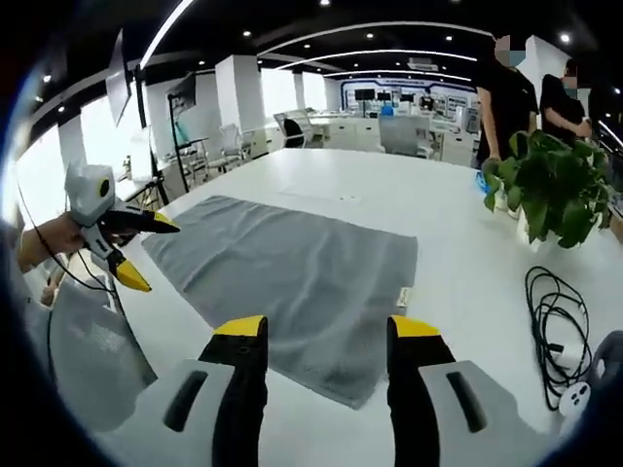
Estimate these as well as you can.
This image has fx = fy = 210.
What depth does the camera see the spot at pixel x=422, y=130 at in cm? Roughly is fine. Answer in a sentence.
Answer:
The range from the camera to the spot at pixel x=422, y=130 is 203 centimetres.
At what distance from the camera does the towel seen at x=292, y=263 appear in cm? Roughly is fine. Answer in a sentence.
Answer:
From where the picture was taken, the towel seen at x=292, y=263 is about 37 centimetres away.
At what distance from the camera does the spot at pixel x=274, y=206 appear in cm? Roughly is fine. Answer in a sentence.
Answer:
Relative to the camera, the spot at pixel x=274, y=206 sits at a depth of 57 centimetres.
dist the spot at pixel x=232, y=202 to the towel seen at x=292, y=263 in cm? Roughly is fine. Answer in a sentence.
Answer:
The distance separating the spot at pixel x=232, y=202 and the towel seen at x=292, y=263 is roughly 37 centimetres.
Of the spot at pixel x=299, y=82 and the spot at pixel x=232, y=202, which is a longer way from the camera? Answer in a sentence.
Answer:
Between the spot at pixel x=232, y=202 and the spot at pixel x=299, y=82, the one that lies farther from the camera is the spot at pixel x=299, y=82.
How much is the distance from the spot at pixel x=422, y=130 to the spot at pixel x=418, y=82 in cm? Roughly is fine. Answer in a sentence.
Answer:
The real-world distance between the spot at pixel x=422, y=130 and the spot at pixel x=418, y=82 is approximately 502 centimetres.
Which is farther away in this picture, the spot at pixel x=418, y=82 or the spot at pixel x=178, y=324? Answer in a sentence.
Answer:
Depth comparison of the spot at pixel x=418, y=82 and the spot at pixel x=178, y=324: the farther is the spot at pixel x=418, y=82.
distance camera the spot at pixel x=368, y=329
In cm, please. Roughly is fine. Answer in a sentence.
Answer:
The distance from the camera to the spot at pixel x=368, y=329 comes out to 25 centimetres.
